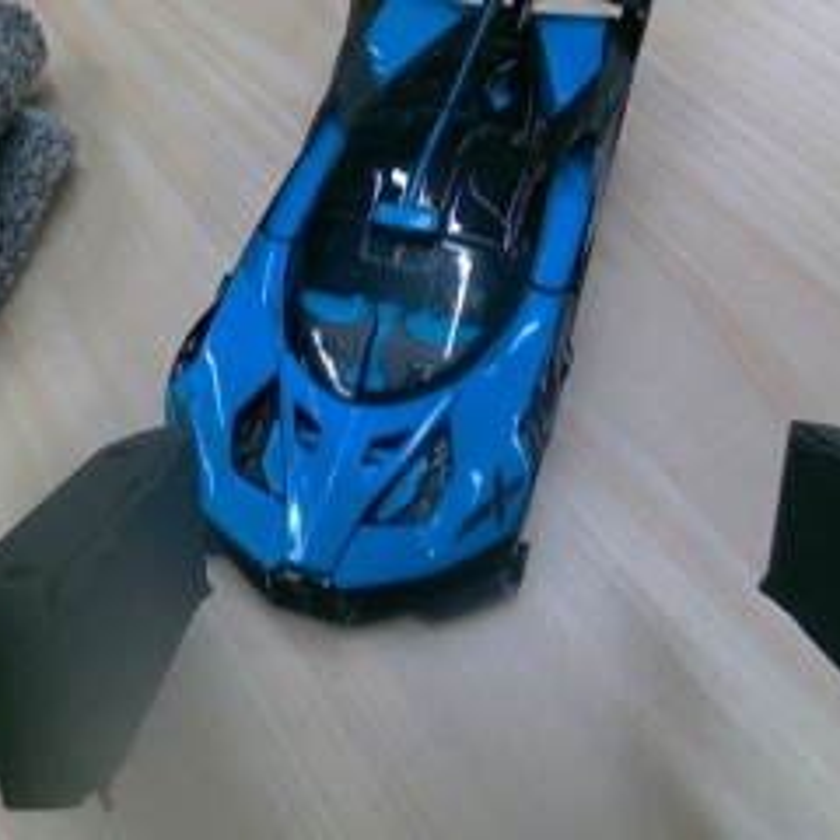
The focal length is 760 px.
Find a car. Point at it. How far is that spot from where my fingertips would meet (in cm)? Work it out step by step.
Where the fingertips would meet: at (478, 463), depth ≈ 11.2 cm
Car: at (372, 365), depth ≈ 13.1 cm
Ahead = object depth - fingertip depth = 13.1 - 11.2 = 1.9 cm
Right of the fingertips ≈ -1.7 cm
Down from the fingertips ≈ -1.6 cm
Total distance = √(ahead² + right² + down²) = √(1.9² + (-1.7)² + (-1.6)²) = 3.0 cm
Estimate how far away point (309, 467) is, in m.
0.127
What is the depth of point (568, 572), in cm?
13.7
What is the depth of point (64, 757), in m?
0.064
